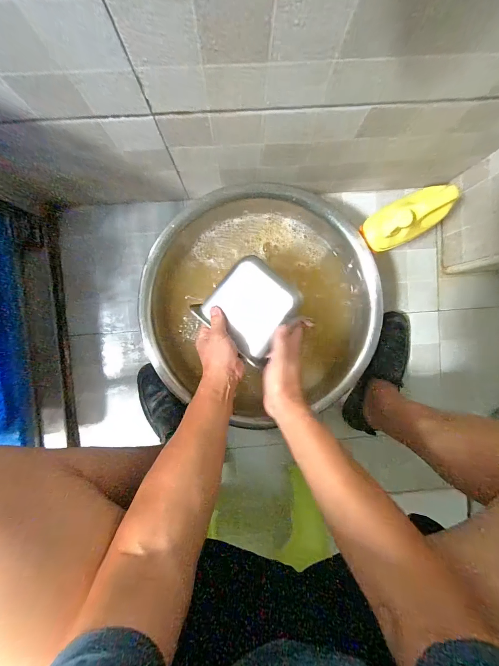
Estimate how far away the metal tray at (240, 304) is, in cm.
50.8
